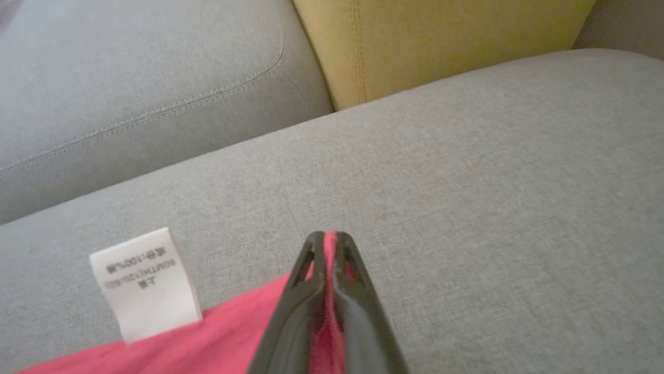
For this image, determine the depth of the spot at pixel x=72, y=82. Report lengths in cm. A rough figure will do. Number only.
40
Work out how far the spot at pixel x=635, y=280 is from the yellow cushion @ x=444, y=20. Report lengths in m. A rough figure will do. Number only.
0.27
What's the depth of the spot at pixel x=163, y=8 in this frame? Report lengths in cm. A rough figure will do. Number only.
46
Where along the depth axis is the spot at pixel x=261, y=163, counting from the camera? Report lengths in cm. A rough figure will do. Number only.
25
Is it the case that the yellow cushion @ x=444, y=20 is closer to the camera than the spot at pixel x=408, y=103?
No
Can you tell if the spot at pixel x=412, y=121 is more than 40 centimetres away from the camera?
No
